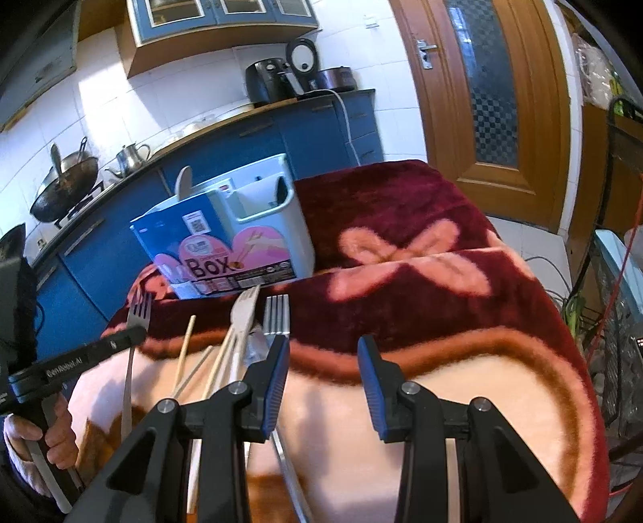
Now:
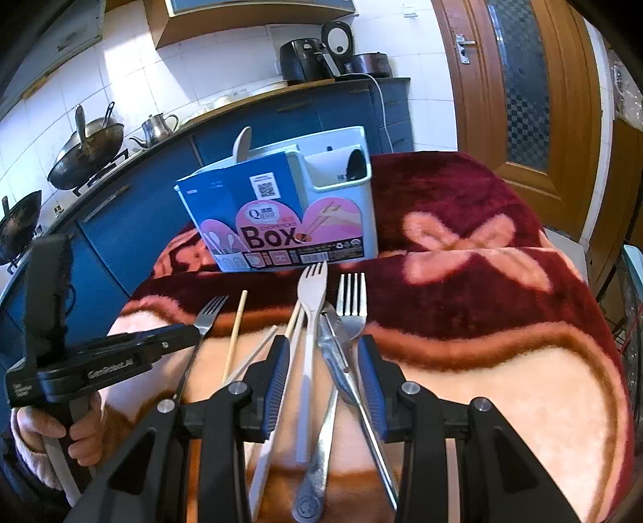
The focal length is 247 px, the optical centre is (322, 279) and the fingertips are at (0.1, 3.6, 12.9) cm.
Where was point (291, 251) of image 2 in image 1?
[229, 278]
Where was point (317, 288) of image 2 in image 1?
[246, 311]
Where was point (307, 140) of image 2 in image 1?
[239, 172]
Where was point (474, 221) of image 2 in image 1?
[413, 229]
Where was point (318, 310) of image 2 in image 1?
[246, 331]
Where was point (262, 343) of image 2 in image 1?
[199, 362]
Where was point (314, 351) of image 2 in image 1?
[239, 367]
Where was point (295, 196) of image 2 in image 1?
[221, 229]
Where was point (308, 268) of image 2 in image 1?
[243, 293]
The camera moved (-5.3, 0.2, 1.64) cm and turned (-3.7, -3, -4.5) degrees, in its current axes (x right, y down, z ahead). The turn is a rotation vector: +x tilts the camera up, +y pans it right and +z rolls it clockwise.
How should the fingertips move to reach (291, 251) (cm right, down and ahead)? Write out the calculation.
Same point in image 1: (229, 278)
Lens distortion: too large to triangulate
Depth by eye ~ 23.1 cm
Right of the camera = (x - centre x) * depth / focal length = (291 - 322) * 23.1 / 247 = -2.9 cm
Down from the camera = (y - centre y) * depth / focal length = (251 - 279) * 23.1 / 247 = -2.6 cm
From the fingertips = (right, down, depth) - fingertips = (-2.9, -2.6, 23.1) - (0.1, 3.6, 12.9) = (-3.0, -6.2, 10.2) cm
Would the fingertips close on that exact spot? no
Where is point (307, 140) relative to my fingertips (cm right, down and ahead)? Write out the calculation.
Same point in image 1: (239, 172)
Lens distortion: too large to triangulate
Depth by eye ~ 21.5 cm
Right of the camera ~ -1.5 cm
Down from the camera ~ -13.7 cm
From the fingertips = (right, down, depth) - fingertips = (-1.5, -13.7, 21.5) - (0.1, 3.6, 12.9) = (-1.6, -17.3, 8.6) cm
Would the fingertips close on that exact spot? no
